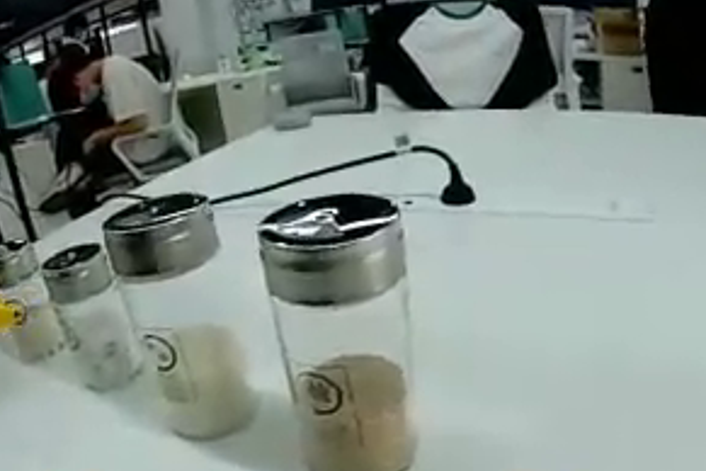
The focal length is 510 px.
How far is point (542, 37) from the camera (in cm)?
109.4
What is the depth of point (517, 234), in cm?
43.0
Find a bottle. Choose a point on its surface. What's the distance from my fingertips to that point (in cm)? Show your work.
Where the fingertips would meet: pixel (350, 468), depth ≈ 12.8 cm
Bottle: pixel (331, 253), depth ≈ 16.6 cm
Ahead = object depth - fingertip depth = 16.6 - 12.8 = 3.8 cm
Right of the fingertips ≈ -0.4 cm
Down from the fingertips ≈ -5.7 cm
Distance = √(ahead² + right² + down²) = √(3.8² + (-0.4)² + (-5.7)²) = 6.9 cm
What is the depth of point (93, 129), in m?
2.205
